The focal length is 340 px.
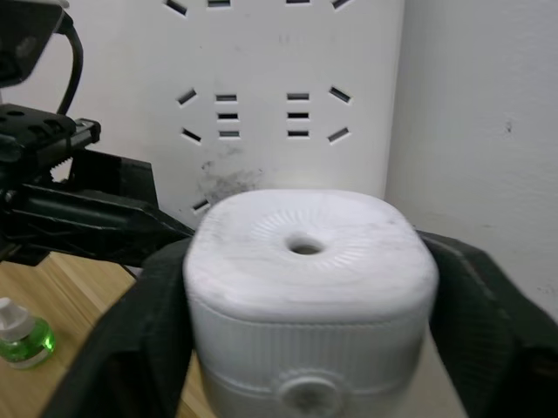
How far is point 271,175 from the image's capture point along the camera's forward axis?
0.350 ft

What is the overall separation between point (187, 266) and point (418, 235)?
0.181 feet

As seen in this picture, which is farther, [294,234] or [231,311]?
[294,234]

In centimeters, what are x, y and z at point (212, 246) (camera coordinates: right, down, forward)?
(-1.4, 0.8, 7.3)

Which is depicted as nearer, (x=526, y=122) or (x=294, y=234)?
(x=294, y=234)

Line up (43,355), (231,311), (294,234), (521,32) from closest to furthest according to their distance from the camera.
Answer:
(231,311), (294,234), (521,32), (43,355)

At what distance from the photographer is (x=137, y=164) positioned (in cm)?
13.6

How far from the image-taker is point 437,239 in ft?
0.28

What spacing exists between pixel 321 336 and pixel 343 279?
0.01 m

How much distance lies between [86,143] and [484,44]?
15.9 centimetres

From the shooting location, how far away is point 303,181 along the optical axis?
0.356 feet

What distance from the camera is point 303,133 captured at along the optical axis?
0.336ft

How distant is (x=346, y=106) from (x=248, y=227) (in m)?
0.05

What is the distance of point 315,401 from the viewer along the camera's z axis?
6.8cm

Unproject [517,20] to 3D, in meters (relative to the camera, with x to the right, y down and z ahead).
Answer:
(0.076, -0.060, 0.106)

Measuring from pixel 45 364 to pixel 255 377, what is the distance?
0.36 m

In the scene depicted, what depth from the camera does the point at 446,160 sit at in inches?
5.24

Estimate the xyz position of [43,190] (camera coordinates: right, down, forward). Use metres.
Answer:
(-0.083, -0.007, 0.119)

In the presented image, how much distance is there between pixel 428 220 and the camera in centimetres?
14.6

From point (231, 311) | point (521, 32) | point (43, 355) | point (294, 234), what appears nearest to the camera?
point (231, 311)

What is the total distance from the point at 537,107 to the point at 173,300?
5.02 inches

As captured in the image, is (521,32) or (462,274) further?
(521,32)

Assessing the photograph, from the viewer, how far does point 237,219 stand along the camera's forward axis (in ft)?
0.28
